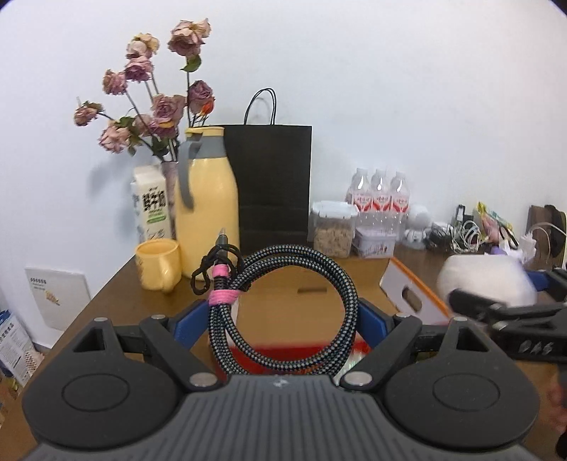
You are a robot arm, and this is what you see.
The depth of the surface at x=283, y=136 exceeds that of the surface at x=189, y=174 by 0.115 metres.
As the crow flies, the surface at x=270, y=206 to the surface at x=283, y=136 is 0.173 metres.
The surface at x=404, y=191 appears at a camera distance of 0.725 metres.
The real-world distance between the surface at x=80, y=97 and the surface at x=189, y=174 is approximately 0.612 metres.
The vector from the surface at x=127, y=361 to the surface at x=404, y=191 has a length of 0.803 metres.
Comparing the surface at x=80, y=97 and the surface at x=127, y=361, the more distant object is the surface at x=80, y=97.
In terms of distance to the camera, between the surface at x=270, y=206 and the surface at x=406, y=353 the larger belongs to the surface at x=270, y=206.
